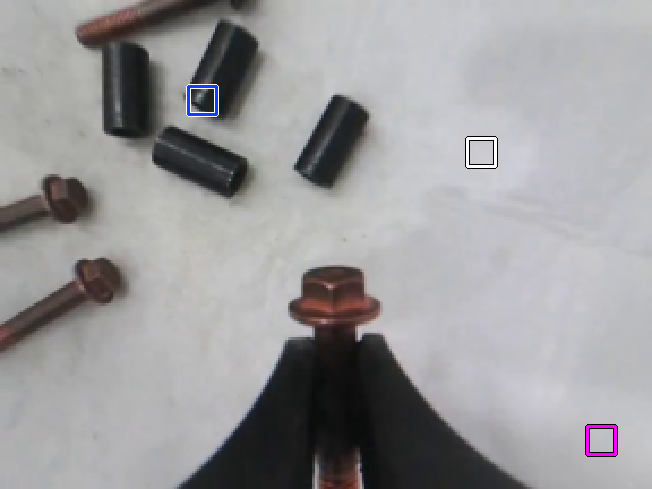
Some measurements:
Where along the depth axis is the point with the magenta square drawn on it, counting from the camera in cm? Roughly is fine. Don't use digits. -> Twenty-two centimetres
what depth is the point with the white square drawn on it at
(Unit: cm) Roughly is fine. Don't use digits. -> Twenty-four centimetres
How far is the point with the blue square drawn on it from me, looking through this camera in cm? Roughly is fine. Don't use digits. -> Twenty-three centimetres
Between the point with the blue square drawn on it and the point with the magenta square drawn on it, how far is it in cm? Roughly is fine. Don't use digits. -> Twenty-three centimetres
